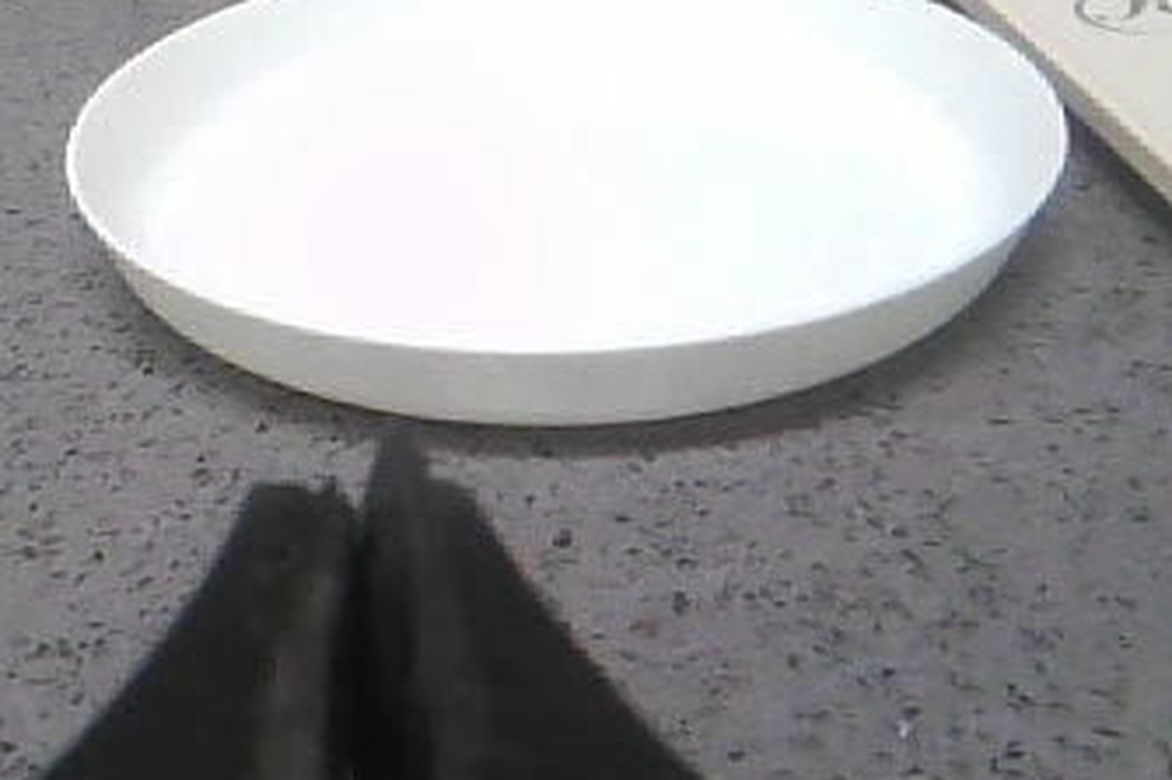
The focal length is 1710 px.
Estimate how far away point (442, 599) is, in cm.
9.9
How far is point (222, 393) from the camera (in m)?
0.284
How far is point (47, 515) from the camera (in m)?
0.256
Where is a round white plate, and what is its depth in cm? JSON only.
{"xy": [498, 187], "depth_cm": 34.5}
